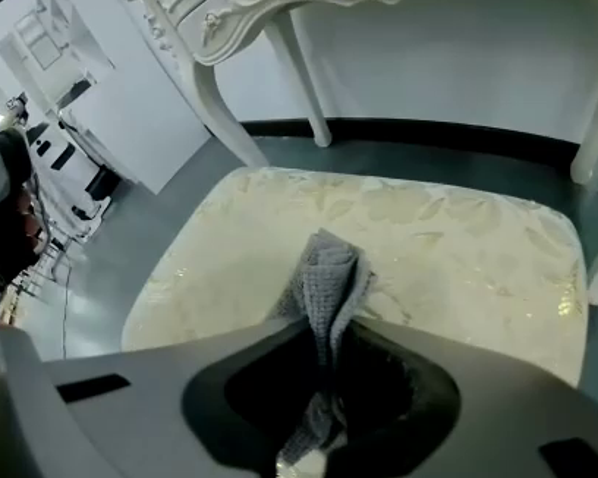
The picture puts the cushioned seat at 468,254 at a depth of 10 cm.
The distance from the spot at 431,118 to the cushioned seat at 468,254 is 71 cm.
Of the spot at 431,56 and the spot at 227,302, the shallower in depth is the spot at 227,302.
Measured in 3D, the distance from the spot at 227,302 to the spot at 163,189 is 152 cm.
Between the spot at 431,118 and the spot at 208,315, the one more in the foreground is the spot at 208,315.
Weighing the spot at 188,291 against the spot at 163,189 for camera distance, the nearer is the spot at 188,291.
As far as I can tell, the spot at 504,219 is 10 cm from the camera.
